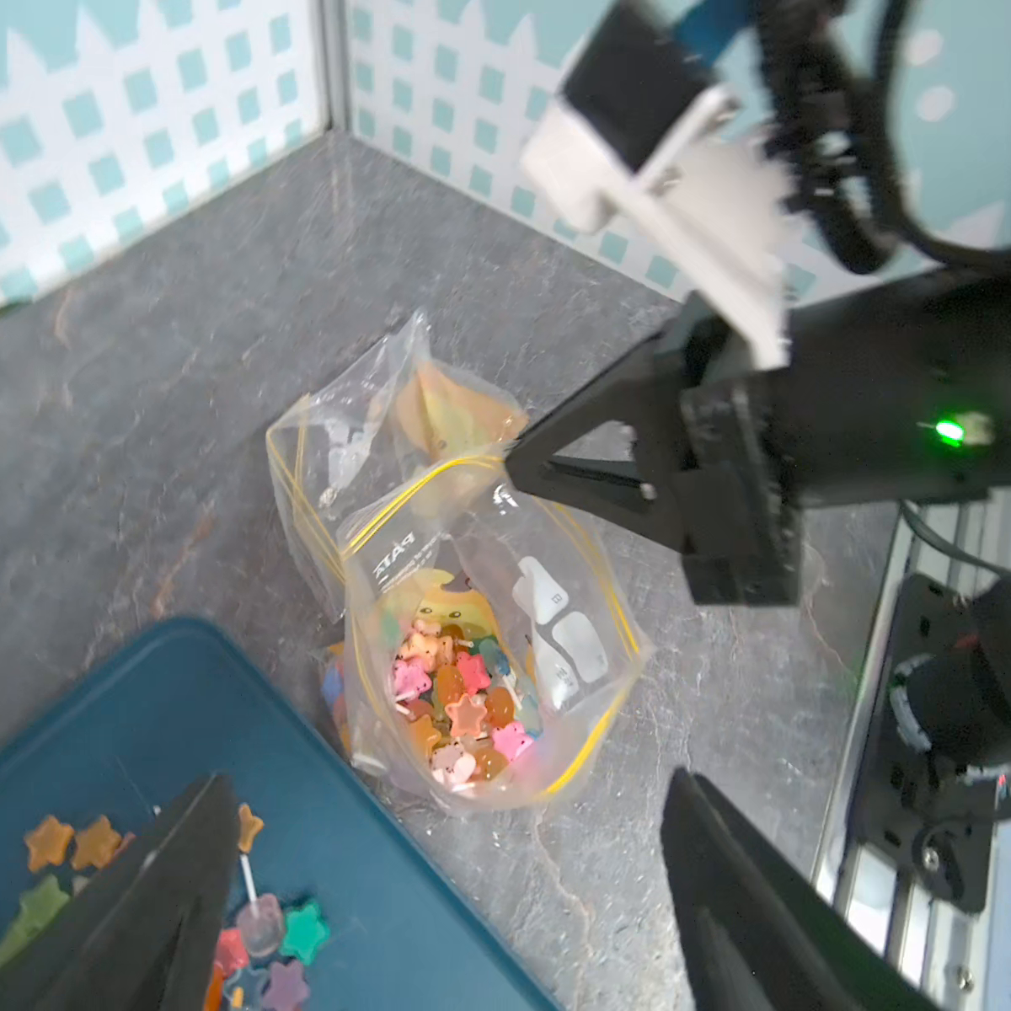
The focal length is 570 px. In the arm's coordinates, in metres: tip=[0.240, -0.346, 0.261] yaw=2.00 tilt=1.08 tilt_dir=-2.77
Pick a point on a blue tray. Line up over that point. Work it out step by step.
Blue tray: at (177, 714)
Where the gripper would land: (397, 879)
Offset right in the image ≈ -0.131 m
Offset up in the image ≈ 0.076 m
Image right, in the arm's axes = (cos(yaw), sin(yaw)) = (cos(2.00), sin(2.00)) = (-0.416, 0.909)
Image up, in the arm's axes = (-sin(yaw), cos(yaw)) = (-0.909, -0.416)
Move = offset right · image right + offset up · image up = -0.131 · (-0.416, 0.909) + 0.076 · (-0.909, -0.416) = (-0.015, -0.151) m
Target = tip + move = (0.240, -0.346) + (-0.015, -0.151) = (0.225, -0.497) m
Length of the move = √((-0.015)² + (-0.151)²) = 0.152 m
Lined up before the move (within 0.02 m)? 0.152 ≥ 0.02, so no
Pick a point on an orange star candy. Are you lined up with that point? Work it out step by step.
Orange star candy: at (47, 840)
Where the gripper would land: (397, 879)
Offset right in the image ≈ -0.180 m
Offset up in the image ≈ 0.016 m
Image right, in the arm's axes = (cos(yaw), sin(yaw)) = (cos(2.00), sin(2.00)) = (-0.416, 0.909)
Image up, in the arm's axes = (-sin(yaw), cos(yaw)) = (-0.909, -0.416)
Move = offset right · image right + offset up · image up = -0.180 · (-0.416, 0.909) + 0.016 · (-0.909, -0.416) = (0.060, -0.170) m
Target = tip + move = (0.240, -0.346) + (0.060, -0.170) = (0.300, -0.516) m
Length of the move = √(0.060² + (-0.170)²) = 0.180 m
Lined up (within 0.02 m)? 0.180 ≥ 0.02, so no
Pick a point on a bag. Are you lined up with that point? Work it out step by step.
Bag: at (430, 436)
Where the gripper would land: (397, 879)
Offset right in the image ≈ 0.015 m
Offset up in the image ≈ 0.280 m
Image right, in the arm's axes = (cos(yaw), sin(yaw)) = (cos(2.00), sin(2.00)) = (-0.416, 0.909)
Image up, in the arm's axes = (-sin(yaw), cos(yaw)) = (-0.909, -0.416)
Move = offset right · image right + offset up · image up = 0.015 · (-0.416, 0.909) + 0.280 · (-0.909, -0.416) = (-0.261, -0.103) m
Target = tip + move = (0.240, -0.346) + (-0.261, -0.103) = (-0.021, -0.449) m
Length of the move = √((-0.261)² + (-0.103)²) = 0.281 m
Lined up (within 0.02 m)? 0.281 ≥ 0.02, so no
